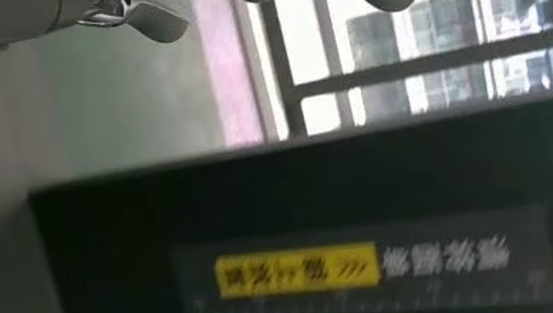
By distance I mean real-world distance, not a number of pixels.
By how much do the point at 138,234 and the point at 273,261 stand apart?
89mm

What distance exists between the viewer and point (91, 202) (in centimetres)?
38.8

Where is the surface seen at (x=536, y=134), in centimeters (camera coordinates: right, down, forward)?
(12.4, -1.1, 29.5)

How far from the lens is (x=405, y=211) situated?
32.1 centimetres

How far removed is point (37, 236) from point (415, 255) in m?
0.248

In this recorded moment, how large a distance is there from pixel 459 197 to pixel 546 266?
53 mm

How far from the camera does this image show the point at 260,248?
0.352 meters

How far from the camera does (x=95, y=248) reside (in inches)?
15.45

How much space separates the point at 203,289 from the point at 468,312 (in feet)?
0.498

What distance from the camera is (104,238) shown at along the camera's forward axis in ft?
1.274

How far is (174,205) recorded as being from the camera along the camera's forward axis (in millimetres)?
366

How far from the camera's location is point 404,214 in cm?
32.2

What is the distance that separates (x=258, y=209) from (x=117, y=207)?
95 millimetres

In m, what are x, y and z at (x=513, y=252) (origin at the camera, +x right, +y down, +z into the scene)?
(0.118, 0.048, 0.308)

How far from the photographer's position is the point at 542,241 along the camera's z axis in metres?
0.302

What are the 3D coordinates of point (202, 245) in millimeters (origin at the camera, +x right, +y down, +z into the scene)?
(-44, 53, 365)

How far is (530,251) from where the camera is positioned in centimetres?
30.5
